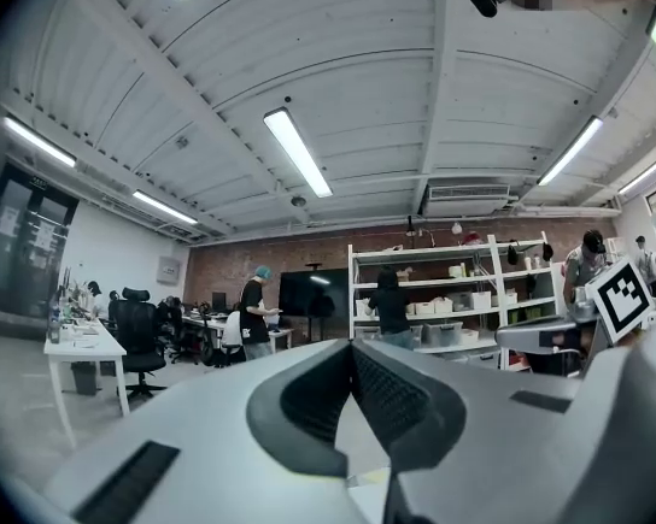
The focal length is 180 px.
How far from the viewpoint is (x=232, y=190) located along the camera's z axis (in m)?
2.63

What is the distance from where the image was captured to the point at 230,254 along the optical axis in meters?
3.79

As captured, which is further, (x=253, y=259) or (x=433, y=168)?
(x=253, y=259)

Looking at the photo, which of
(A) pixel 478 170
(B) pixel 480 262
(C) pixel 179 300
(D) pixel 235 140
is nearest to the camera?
(D) pixel 235 140

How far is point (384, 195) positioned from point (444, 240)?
124.9 centimetres

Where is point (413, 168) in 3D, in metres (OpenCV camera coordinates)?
(1.083, -1.216, 2.024)

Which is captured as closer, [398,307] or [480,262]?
[398,307]

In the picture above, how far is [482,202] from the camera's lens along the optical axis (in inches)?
81.26

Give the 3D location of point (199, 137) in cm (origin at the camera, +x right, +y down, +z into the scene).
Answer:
(-145.9, -134.7, 156.7)

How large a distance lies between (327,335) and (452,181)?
2.96 m

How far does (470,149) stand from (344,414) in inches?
130.31

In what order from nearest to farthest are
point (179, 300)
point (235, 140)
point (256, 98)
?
point (256, 98) → point (235, 140) → point (179, 300)

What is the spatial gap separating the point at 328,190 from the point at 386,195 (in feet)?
3.78

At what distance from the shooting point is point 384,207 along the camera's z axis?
3.05m

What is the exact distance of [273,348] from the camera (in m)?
2.38

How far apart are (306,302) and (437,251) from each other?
196.8 cm

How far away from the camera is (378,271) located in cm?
286.4

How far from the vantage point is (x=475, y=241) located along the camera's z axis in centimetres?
199.6

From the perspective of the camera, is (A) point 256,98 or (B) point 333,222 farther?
(B) point 333,222

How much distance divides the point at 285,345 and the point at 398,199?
3.10m

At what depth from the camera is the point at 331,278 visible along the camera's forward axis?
2714 millimetres

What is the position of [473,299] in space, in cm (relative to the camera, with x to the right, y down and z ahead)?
(179.5, 49.2, 185.7)

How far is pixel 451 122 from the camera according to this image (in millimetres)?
1268
